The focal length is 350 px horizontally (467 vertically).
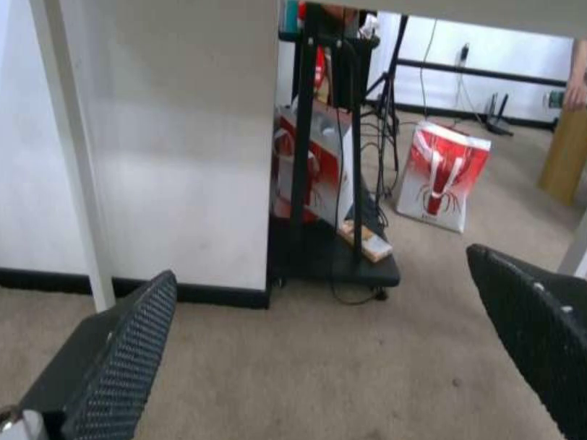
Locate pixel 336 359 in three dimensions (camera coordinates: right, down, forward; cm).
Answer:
(11.5, 27.7, 92.1)

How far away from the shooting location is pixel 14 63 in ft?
2.535

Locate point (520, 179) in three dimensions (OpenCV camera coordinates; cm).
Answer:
(133.6, -17.7, 208.8)

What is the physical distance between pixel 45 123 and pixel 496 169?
7.411ft

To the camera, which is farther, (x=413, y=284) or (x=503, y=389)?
(x=413, y=284)

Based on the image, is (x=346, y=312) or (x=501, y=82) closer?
(x=346, y=312)

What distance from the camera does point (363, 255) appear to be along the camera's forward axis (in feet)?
3.769

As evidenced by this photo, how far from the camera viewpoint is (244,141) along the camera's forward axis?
2.810ft

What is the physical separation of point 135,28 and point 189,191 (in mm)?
297

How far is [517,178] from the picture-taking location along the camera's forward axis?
2.103 meters

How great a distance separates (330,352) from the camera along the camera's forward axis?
0.936 metres

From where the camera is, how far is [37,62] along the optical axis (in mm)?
773

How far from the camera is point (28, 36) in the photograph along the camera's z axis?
0.754 m

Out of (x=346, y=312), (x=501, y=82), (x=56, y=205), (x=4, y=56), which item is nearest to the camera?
(x=4, y=56)

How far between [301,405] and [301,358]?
0.370ft

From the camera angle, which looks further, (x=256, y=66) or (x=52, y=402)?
(x=256, y=66)

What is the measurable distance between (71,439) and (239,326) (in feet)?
3.041

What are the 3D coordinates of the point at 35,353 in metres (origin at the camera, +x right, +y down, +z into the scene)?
(-0.622, 0.242, 0.831)

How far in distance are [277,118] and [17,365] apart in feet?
2.743

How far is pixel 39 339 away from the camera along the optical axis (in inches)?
33.87

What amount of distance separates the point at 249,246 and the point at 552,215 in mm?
1642

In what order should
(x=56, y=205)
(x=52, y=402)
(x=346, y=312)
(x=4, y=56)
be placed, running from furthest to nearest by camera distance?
(x=346, y=312), (x=56, y=205), (x=4, y=56), (x=52, y=402)

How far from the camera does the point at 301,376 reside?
869 millimetres
